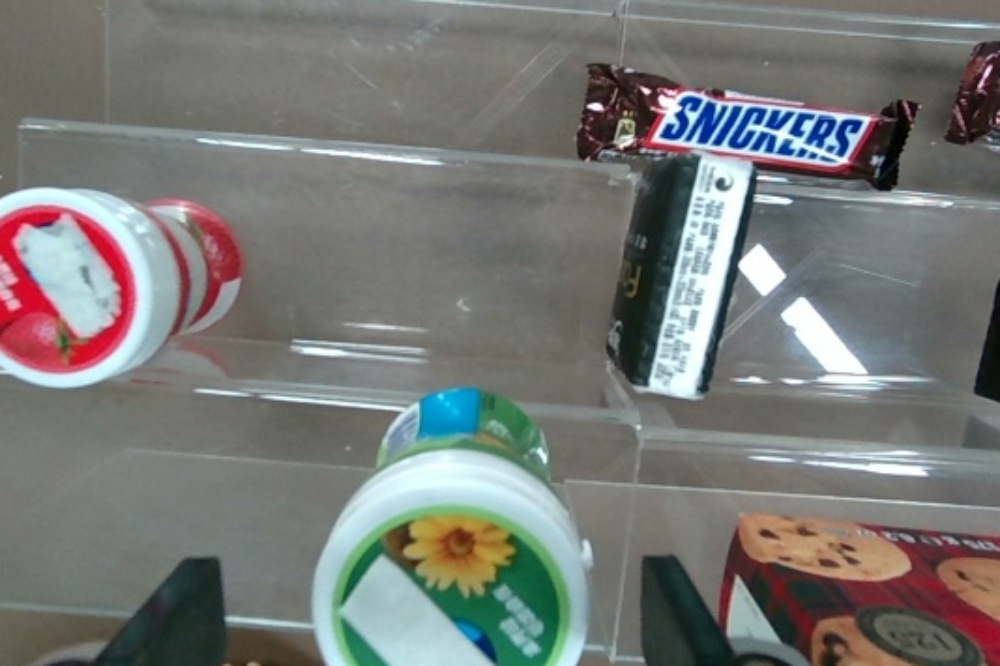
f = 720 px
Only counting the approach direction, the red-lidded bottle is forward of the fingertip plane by 4 centimetres.
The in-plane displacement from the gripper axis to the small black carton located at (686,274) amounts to 7 centimetres to the right and 6 centimetres up.
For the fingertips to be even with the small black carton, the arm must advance 7 centimetres.
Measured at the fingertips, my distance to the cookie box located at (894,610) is 11 centimetres.
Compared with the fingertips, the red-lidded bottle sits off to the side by 10 centimetres to the left.
